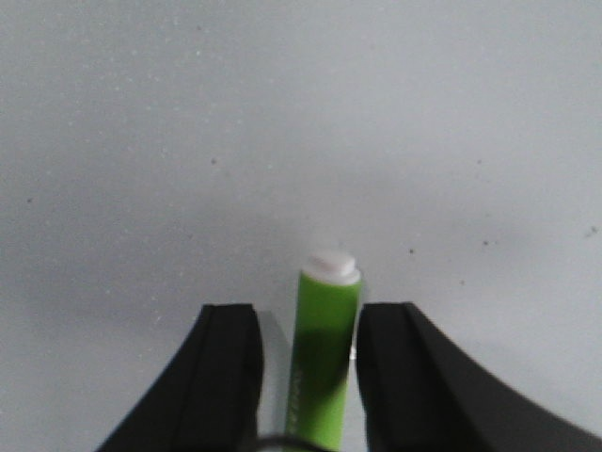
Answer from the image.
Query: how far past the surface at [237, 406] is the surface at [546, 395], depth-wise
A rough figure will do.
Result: roughly 55 millimeters
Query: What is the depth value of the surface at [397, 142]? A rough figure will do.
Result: roughly 122 millimeters
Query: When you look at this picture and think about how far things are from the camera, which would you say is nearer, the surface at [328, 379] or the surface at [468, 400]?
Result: the surface at [468, 400]
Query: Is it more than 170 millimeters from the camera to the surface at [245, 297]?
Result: no
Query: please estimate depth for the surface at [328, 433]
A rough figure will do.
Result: roughly 122 millimeters
